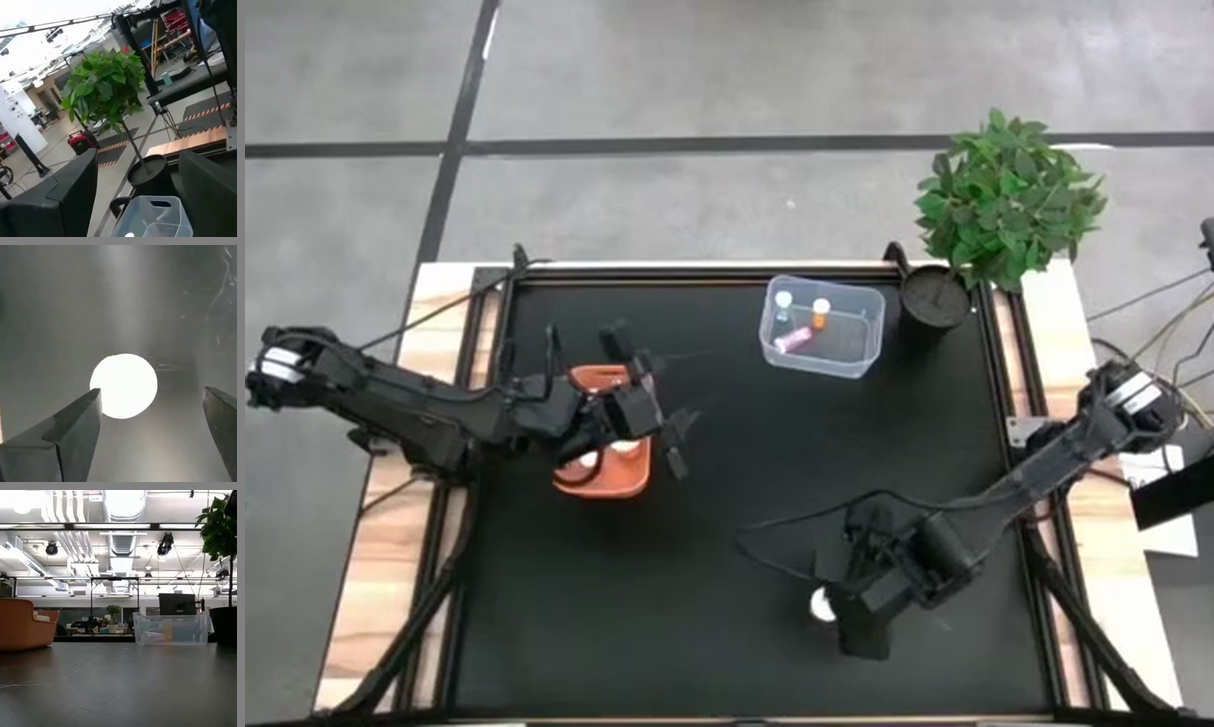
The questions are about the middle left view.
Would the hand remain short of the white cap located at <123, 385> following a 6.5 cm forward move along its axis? nope
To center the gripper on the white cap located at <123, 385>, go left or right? left
